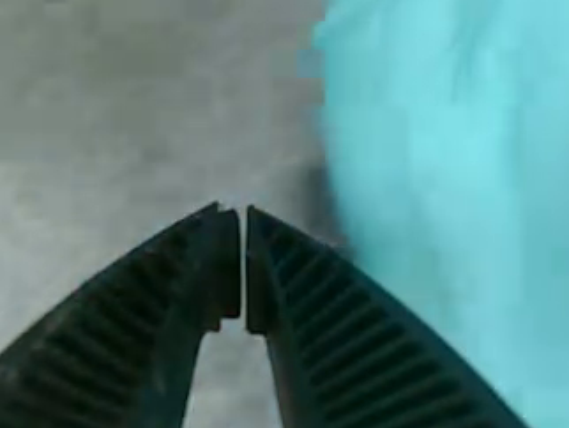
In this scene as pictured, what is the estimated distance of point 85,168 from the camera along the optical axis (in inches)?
5.36

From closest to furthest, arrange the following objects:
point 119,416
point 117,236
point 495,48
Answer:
point 119,416 < point 495,48 < point 117,236

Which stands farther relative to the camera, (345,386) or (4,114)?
(4,114)

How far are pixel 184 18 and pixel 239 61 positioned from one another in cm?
1.1

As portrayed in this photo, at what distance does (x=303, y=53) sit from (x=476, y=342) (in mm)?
67

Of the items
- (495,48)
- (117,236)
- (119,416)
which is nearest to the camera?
(119,416)

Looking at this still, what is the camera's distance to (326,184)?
5.34 inches

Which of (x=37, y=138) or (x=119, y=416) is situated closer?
(x=119, y=416)

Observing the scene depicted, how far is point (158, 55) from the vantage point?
0.400 feet

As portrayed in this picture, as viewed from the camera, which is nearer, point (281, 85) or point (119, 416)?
point (119, 416)

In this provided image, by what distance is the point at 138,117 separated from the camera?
0.129 metres

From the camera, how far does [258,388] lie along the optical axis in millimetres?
169

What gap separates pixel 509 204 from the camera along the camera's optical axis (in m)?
0.136

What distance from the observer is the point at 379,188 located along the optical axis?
0.136m

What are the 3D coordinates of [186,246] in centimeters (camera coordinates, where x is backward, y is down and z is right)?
(-12.3, 0.5, -1.5)

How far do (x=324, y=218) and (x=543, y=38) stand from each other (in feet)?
0.156

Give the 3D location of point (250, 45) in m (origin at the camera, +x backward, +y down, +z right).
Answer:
(-0.120, -0.026, -0.005)

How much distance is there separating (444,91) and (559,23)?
0.064 ft

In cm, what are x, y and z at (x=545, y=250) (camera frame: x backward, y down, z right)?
(-14.2, 0.6, 4.6)

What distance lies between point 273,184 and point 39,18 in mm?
46

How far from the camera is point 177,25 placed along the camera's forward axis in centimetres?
11.9

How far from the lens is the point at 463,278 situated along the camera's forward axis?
0.478ft
